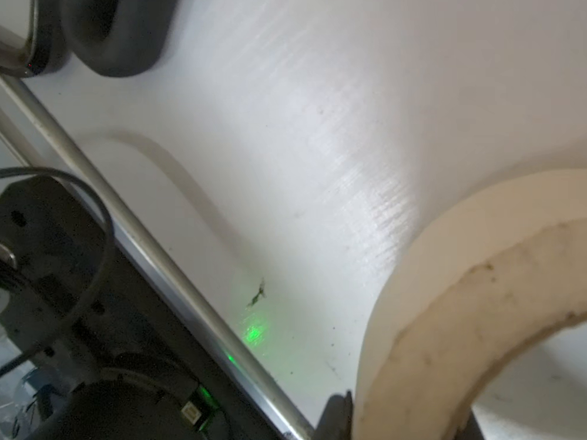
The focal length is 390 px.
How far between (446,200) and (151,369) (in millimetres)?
124

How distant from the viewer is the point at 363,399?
7.0cm

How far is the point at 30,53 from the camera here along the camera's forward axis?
148 millimetres

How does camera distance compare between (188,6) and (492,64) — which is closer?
(492,64)

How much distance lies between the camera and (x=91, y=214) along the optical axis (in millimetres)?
170

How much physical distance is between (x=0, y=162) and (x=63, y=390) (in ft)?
0.272

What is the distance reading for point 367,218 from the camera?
0.125 metres

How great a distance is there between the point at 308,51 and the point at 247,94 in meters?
0.024

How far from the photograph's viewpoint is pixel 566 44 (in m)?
0.082

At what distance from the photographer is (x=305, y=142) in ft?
0.410

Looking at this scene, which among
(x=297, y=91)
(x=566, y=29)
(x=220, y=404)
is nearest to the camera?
(x=566, y=29)

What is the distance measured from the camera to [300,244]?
140 mm

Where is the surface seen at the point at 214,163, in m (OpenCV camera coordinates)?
(-0.024, -0.018, 0.143)

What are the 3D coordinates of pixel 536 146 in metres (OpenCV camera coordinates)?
(0.066, -0.019, 0.094)

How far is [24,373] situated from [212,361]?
0.065m

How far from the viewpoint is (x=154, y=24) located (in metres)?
0.123

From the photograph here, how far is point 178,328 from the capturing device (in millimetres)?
172

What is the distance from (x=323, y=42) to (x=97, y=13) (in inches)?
2.48

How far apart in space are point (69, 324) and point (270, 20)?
128 millimetres

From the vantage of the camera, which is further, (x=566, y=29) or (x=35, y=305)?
(x=35, y=305)

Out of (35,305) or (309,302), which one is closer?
(309,302)

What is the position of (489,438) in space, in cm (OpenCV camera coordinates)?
(7.3, 7.6, 13.7)

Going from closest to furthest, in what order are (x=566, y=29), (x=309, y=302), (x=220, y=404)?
(x=566, y=29) → (x=309, y=302) → (x=220, y=404)
